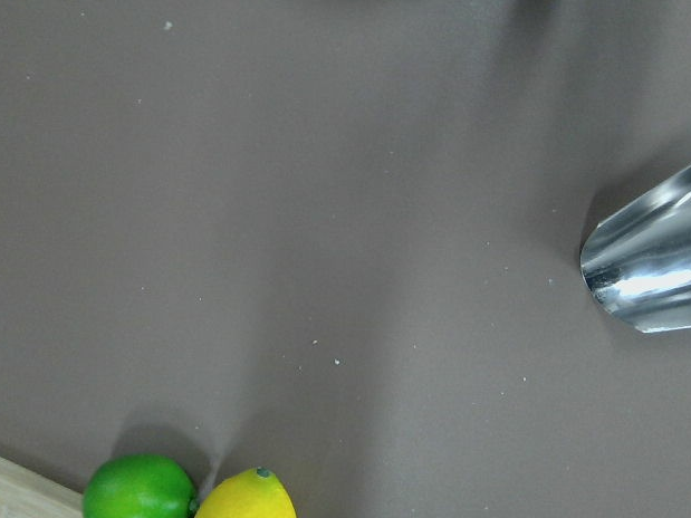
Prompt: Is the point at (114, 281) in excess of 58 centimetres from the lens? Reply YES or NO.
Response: NO

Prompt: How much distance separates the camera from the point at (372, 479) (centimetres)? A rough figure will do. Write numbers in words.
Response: thirty-four centimetres

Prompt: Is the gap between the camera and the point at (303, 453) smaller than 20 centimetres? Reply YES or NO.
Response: NO

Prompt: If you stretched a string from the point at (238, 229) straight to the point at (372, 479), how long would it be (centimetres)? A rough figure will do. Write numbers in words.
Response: eighteen centimetres

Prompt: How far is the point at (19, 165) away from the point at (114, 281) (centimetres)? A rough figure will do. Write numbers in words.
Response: eleven centimetres

